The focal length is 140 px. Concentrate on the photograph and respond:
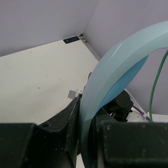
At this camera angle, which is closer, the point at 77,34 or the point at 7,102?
the point at 7,102

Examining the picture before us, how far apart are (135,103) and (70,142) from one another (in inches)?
31.11

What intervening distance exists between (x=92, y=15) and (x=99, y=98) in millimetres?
826

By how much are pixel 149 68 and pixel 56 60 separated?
478mm

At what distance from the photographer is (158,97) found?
71.1 cm

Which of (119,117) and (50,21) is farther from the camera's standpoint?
(50,21)

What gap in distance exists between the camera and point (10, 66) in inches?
25.00

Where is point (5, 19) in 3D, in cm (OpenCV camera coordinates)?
(-28.8, -23.6, 51.8)

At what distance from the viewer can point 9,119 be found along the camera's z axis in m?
0.535

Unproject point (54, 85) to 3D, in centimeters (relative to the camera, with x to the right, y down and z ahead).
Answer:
(-14.1, 0.9, 66.1)

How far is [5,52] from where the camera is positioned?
2.118 ft

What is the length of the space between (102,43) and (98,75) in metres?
0.789

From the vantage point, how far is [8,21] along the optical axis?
531mm

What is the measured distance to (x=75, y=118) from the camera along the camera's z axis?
0.328 feet

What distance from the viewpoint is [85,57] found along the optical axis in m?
0.811

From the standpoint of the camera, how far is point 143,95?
77.3 centimetres

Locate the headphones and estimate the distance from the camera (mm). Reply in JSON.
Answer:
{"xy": [129, 45], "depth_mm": 85}

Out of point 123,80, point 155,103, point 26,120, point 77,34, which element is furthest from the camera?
point 77,34
